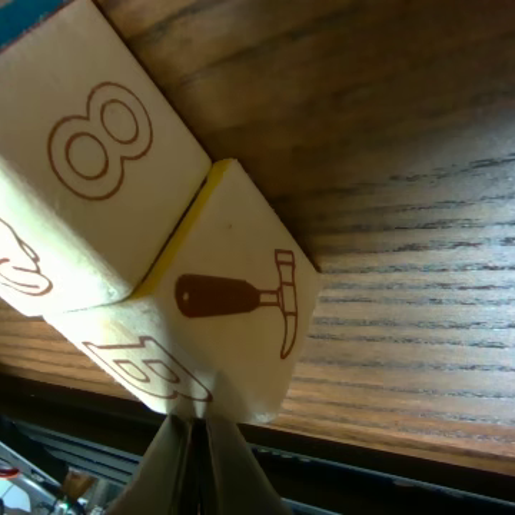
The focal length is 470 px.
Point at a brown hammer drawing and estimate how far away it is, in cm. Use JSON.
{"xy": [211, 295], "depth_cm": 6.9}
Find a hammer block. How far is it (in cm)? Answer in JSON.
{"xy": [195, 342], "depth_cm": 6.8}
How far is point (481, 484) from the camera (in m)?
0.114
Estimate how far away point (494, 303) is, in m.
0.075
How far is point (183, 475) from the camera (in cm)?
6.5
